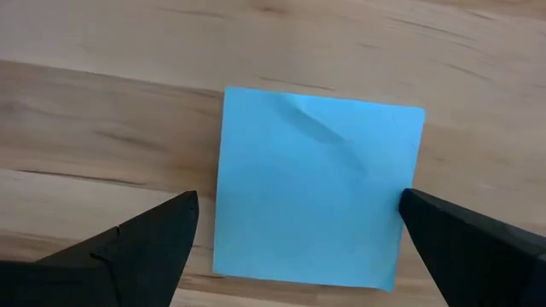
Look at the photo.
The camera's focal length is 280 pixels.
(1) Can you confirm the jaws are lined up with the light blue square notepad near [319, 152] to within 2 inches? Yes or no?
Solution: Yes
